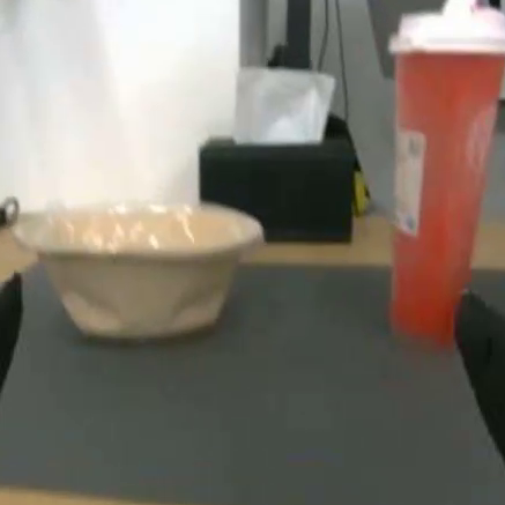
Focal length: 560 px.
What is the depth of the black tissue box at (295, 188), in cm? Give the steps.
Actual size ≈ 19.5 cm
Edge pixels: (200, 188), (353, 188)
Apparent size = 353 - 200 = 153 px
Depth = focal length · actual size / apparent size = 560 · 19.5 / 153 = 71.4 cm
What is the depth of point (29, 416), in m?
0.39
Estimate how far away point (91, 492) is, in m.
0.32
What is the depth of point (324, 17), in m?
2.65
